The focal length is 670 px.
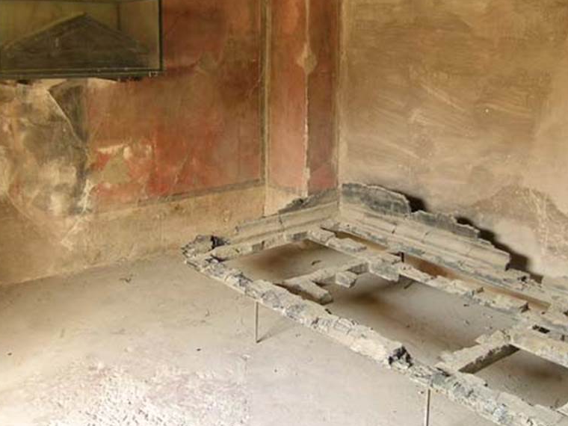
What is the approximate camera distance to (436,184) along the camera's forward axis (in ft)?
10.8

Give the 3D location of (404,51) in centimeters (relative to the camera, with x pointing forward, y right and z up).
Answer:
(334, 61, 82)

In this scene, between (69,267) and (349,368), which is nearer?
(349,368)

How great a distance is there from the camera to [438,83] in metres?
3.22

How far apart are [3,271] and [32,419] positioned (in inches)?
47.4

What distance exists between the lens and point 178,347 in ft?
8.86

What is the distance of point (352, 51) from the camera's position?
365cm

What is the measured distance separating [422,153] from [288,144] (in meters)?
0.83

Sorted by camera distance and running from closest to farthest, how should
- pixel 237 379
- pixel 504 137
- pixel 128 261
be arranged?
pixel 237 379 → pixel 504 137 → pixel 128 261

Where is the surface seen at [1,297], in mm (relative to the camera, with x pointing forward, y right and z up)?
(3136, -1299, -385)

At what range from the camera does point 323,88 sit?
146 inches

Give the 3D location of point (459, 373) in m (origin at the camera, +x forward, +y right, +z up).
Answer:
(2.01, 0.52, -0.48)

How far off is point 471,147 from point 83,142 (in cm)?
188

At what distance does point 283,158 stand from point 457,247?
1279 millimetres

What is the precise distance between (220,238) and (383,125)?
109 centimetres

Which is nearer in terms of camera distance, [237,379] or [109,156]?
[237,379]

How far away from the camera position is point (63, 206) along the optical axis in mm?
3349

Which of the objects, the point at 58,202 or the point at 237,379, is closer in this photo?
the point at 237,379

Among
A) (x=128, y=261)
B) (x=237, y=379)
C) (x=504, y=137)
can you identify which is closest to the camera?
(x=237, y=379)

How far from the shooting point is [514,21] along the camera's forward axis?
2.86 meters

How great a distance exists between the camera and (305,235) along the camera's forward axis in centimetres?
324

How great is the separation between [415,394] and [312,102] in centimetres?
182

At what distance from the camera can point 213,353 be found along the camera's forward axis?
2.66 meters
